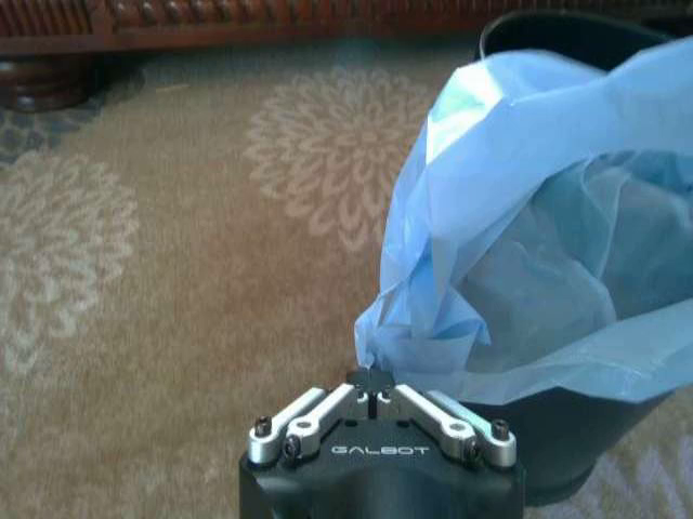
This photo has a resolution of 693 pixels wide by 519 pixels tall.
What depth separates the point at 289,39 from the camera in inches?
26.51

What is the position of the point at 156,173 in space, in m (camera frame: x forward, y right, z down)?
(0.551, -0.308, -0.105)

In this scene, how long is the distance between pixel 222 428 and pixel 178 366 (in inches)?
3.09

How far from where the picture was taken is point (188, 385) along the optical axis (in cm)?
37.0

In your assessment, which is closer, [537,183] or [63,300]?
[537,183]

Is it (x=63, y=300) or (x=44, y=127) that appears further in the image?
(x=44, y=127)

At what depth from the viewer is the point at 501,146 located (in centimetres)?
15.6

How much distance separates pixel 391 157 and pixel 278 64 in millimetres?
338

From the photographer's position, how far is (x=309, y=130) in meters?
0.652

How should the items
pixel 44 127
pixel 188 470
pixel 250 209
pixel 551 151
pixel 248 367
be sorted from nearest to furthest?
pixel 551 151
pixel 188 470
pixel 248 367
pixel 250 209
pixel 44 127

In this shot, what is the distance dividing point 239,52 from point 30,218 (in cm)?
48.4

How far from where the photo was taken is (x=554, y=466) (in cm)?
28.9

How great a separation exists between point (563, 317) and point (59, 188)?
2.096ft

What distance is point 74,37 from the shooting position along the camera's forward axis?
1.805 feet

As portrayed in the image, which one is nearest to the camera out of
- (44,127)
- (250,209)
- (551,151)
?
(551,151)

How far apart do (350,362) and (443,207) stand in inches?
10.62

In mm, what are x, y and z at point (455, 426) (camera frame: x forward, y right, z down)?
(124, 36, 43)

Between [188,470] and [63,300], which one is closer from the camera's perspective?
[188,470]

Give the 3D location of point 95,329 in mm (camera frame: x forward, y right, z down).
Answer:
(393, -289, 56)

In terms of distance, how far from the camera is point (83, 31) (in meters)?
0.552

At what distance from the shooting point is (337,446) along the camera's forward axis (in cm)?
12.5

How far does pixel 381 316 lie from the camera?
0.193 meters

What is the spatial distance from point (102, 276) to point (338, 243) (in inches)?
11.81
